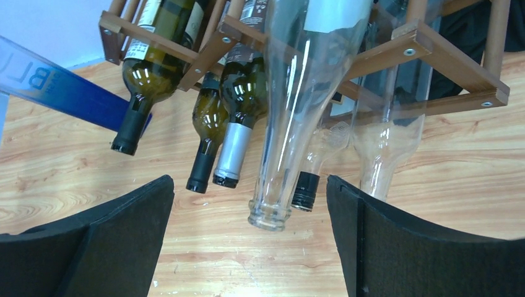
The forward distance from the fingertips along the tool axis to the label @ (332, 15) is 12.0 cm.
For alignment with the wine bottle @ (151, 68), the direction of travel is left.
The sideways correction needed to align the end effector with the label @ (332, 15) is 5.9 cm right.
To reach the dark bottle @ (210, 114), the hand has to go left.
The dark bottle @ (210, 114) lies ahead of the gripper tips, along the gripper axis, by 19.5 cm.
